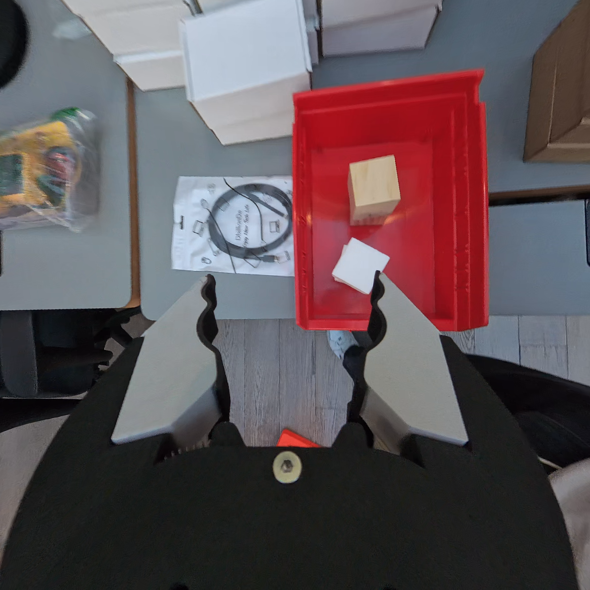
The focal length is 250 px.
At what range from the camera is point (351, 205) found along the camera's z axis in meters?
0.327

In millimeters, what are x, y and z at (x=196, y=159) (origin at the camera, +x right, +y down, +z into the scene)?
(-169, -234, 426)

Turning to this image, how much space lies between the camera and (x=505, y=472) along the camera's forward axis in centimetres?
5.2

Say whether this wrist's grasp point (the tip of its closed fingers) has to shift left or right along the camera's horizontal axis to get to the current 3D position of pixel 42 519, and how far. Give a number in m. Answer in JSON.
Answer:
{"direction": "left", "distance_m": 0.047}

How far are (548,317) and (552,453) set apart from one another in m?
1.049

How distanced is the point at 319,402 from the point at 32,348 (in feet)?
3.174

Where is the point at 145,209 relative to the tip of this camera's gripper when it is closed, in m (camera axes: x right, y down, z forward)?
(-0.265, -0.137, 0.286)

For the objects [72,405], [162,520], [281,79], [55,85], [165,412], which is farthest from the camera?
[72,405]

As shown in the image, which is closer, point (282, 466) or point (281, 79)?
point (282, 466)

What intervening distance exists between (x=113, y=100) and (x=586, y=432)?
2.640 ft

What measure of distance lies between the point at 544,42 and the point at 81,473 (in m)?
0.612

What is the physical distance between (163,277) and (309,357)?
0.816 meters

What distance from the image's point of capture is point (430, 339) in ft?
0.283

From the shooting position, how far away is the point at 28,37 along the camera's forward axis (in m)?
0.455

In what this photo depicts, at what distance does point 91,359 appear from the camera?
2.278 feet

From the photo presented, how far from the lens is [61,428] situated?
61mm

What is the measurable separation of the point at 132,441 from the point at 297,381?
113.2cm

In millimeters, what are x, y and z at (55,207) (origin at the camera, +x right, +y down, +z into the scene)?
(-366, -133, 378)

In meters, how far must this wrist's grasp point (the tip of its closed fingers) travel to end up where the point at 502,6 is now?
0.546

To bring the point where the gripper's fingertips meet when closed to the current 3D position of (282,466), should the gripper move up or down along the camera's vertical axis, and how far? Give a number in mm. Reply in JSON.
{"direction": "down", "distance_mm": 50}

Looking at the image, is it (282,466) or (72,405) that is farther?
(72,405)

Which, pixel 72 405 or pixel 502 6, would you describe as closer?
pixel 502 6

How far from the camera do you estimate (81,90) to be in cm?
44.2

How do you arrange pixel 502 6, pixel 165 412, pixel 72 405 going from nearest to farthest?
1. pixel 165 412
2. pixel 502 6
3. pixel 72 405

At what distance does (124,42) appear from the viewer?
36.4 centimetres

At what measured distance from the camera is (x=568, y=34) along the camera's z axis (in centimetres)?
29.6

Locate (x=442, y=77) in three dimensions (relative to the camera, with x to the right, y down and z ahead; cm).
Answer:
(16.5, -24.3, 27.7)
